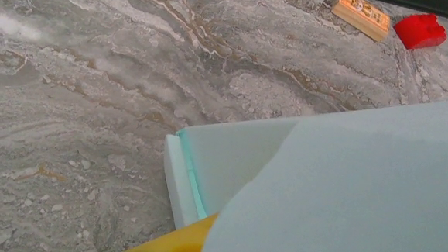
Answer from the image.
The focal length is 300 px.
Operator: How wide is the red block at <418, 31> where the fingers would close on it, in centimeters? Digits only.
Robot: 3.5
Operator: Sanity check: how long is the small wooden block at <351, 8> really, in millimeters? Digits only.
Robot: 59
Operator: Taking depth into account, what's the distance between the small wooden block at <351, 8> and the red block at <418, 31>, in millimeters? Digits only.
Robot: 87
